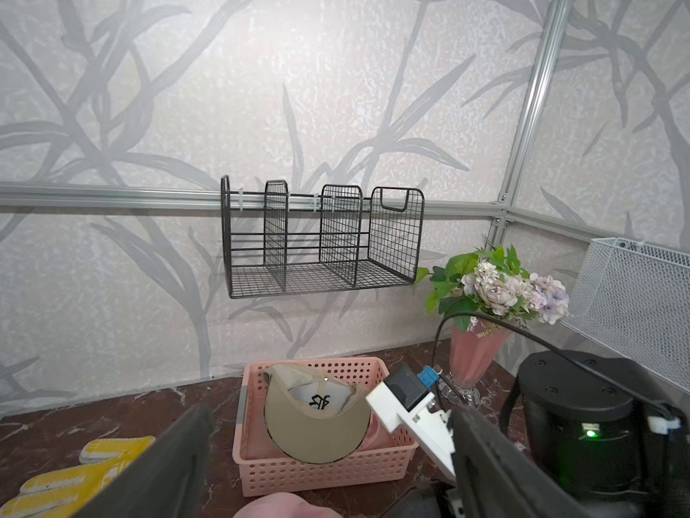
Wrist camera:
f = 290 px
<question>how much behind the tan cap located at [316, 421] is pixel [594, 218]
(Unit: centimeters)</question>
<answer>22.7</answer>
<question>Measure the straight-line distance from the tan cap located at [316, 421] to pixel [167, 249]. (Unit: centimeters)</question>
<answer>41.3</answer>
<question>depth from camera for pixel [486, 498]
(Unit: centimeters)</question>
<answer>8.2</answer>
<question>Depth to pixel [167, 249], please. (Unit: centimeters)</question>
<answer>55.5</answer>
<question>Compare the depth of pixel [159, 165] and pixel [584, 399]; which is closer to the camera?</question>
<answer>pixel [584, 399]</answer>
<question>Guess how far pixel [81, 427] is from the lens. (Unit: centimeters)</question>
<answer>50.3</answer>
<question>What's the camera depth reading for pixel [296, 62] (centimeters)?</question>
<answer>55.2</answer>
